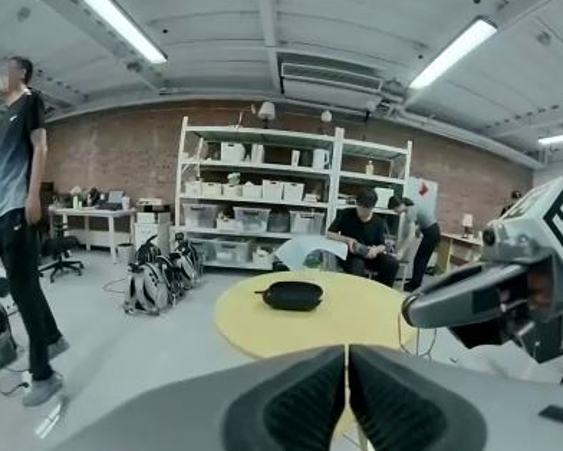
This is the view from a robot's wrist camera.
Measured from the camera, the spot at <497, 127> is 7.9 feet away.
The round yellow table at <262, 323> lies at roughly 1.6 feet from the camera.
Along the camera's viewing axis, the spot at <381, 167> is 10.1 feet out.
Seen from the camera, the spot at <520, 128> lies at a depth of 6.4 feet.
Looking at the spot at <490, 104> and the spot at <517, 102>, the camera sits closer to the spot at <517, 102>.
Straight-line distance, the round yellow table at <262, 323> to the spot at <381, 167>: 10.6 feet.
